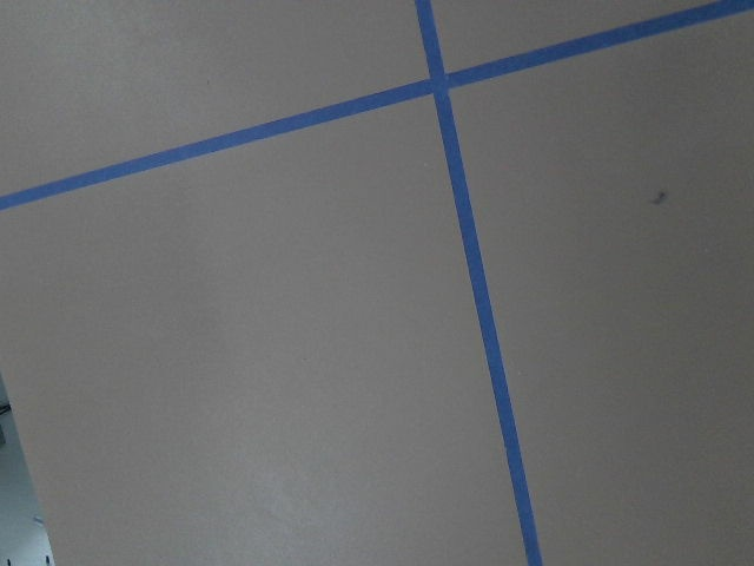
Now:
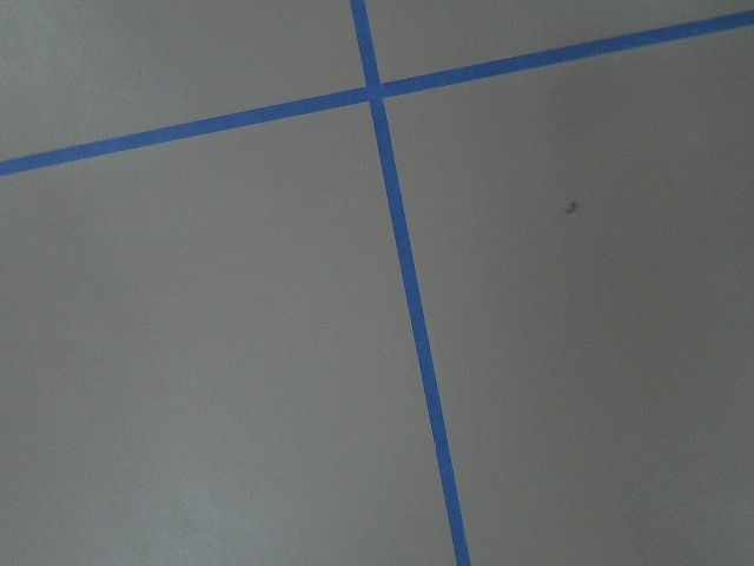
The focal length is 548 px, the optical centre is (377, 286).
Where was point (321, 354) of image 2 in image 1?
[387, 354]
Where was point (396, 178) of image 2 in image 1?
[462, 173]
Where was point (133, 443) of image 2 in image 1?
[213, 435]
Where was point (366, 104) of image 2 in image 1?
[431, 97]
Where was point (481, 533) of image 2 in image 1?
[555, 541]
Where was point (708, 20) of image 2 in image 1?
out of view
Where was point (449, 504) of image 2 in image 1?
[521, 509]
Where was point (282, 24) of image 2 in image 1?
[342, 19]
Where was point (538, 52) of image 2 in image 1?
[620, 27]
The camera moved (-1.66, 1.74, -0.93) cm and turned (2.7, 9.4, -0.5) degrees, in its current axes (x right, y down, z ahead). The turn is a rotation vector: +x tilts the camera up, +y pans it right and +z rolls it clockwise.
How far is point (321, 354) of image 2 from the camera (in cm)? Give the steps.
In image 1: (387, 354)
Lens distortion: small
With the camera's turn undone = (387, 354) rotated by (-2.7, -9.4, 0.5) degrees = (296, 381)
Parallax in y = 381 - 354 = 27 px
Pixels from centre = 381 - 286 = 95 px
Depth = (focal length * move down - pixels from centre * move ahead) / parallax = (548 * 1.74 - 95 * (-0.93)) / 27 = (953.52 - (-88.35)) / 27 = 1041.87 / 27 = 38.6 cm
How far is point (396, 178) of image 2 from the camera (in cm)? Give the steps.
In image 1: (462, 173)
Lens distortion: small
With the camera's turn undone = (462, 173) rotated by (-2.7, -9.4, 0.5) degrees = (372, 201)
Parallax in x = 372 - 396 = -24 px
Pixels from centre = 372 - 377 = -5 px
Depth = (focal length * move right - pixels from centre * move ahead) / parallax = (548 * (-1.66) - (-5) * (-0.93)) / (-24) = (-909.68 - 4.65) / (-24) = -914.33 / (-24) = 38.1 cm
